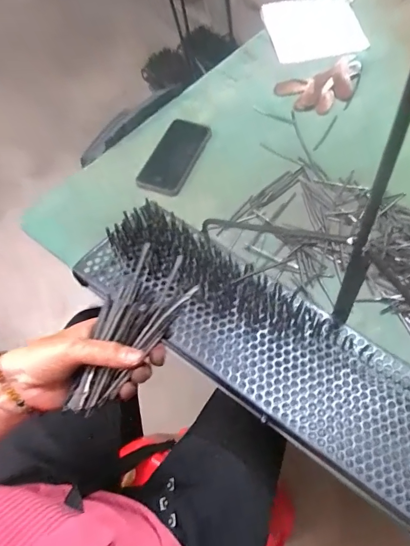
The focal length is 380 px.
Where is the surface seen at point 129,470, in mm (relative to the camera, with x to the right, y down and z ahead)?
(-108, 307, 582)

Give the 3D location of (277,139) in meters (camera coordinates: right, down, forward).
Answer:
(0.146, -0.243, 0.721)

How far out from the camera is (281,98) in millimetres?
778

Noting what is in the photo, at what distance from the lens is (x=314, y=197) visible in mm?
630

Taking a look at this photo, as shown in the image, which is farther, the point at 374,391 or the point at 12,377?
the point at 374,391

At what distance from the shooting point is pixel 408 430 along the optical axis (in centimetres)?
35.0

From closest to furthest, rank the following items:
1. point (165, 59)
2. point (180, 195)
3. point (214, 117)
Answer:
point (180, 195) → point (214, 117) → point (165, 59)

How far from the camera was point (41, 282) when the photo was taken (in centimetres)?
151.2

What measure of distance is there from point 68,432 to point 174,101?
2.046 ft

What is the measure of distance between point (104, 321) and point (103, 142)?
49.5cm

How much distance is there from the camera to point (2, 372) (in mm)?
341

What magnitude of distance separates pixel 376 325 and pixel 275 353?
0.184 metres

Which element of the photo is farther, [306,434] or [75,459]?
[75,459]

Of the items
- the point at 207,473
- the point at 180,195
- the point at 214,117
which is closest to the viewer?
the point at 207,473

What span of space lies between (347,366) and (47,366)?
11.57 inches

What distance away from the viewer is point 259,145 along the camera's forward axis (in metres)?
0.725

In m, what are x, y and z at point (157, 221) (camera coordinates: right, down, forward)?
(-0.051, -0.061, 0.519)

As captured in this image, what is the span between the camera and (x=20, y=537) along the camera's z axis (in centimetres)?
27.5

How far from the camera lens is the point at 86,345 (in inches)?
12.95

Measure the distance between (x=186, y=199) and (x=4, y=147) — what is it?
1.531 m

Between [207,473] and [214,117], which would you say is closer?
[207,473]

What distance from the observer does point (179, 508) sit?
18.30 inches

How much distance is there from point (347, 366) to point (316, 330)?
0.056 meters
